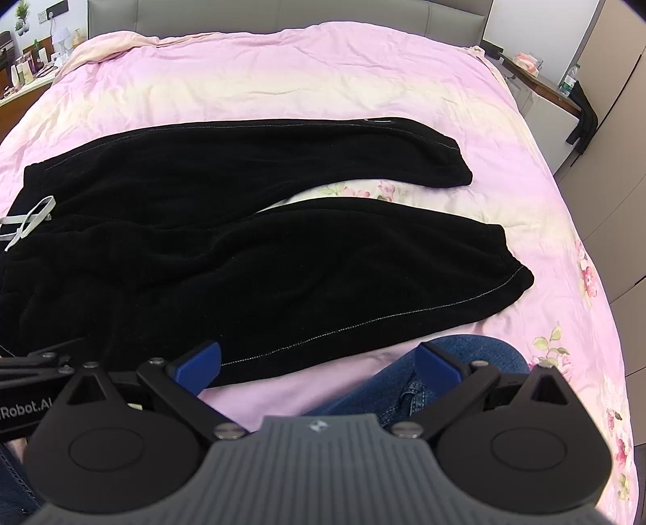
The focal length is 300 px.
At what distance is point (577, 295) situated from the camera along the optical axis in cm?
41.9

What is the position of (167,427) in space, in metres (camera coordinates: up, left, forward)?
(-0.034, 0.033, 0.054)

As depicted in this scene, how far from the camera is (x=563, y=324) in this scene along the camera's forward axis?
37.4 centimetres

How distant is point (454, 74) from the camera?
727 mm

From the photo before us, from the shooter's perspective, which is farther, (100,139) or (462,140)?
(462,140)

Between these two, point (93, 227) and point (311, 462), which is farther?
point (93, 227)

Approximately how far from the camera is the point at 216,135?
484 mm

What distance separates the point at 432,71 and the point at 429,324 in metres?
0.784

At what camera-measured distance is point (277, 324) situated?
33.4 centimetres

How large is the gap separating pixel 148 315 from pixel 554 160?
188.1cm

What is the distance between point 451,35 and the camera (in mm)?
908

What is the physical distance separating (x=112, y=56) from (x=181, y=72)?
0.402m

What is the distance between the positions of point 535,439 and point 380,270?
333 mm

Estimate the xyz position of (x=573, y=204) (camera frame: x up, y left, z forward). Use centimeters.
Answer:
(37.3, -143.1, 121.6)

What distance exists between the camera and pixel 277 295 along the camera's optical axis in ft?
1.140

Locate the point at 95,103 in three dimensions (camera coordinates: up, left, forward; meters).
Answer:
(0.434, 0.580, 0.527)

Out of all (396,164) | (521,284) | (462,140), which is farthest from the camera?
(462,140)

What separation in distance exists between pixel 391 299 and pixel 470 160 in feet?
1.319

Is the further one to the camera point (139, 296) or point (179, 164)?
point (179, 164)

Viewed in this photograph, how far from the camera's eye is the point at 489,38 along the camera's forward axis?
0.978 m

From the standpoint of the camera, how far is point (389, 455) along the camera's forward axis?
0.048m

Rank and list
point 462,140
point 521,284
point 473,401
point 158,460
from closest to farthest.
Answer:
point 158,460 < point 473,401 < point 521,284 < point 462,140

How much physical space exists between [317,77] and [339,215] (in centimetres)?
50.4
